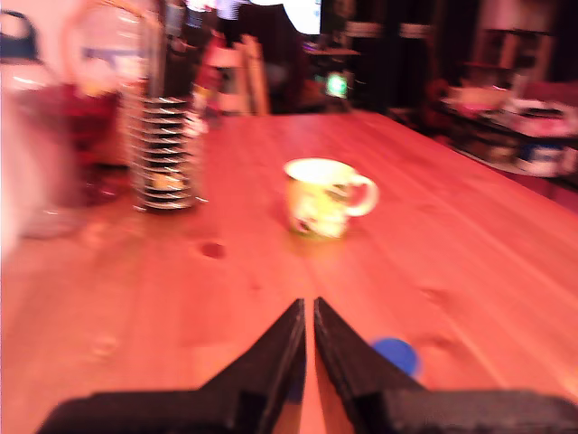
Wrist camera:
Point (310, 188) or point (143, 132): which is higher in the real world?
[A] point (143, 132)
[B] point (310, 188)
[A] point (143, 132)
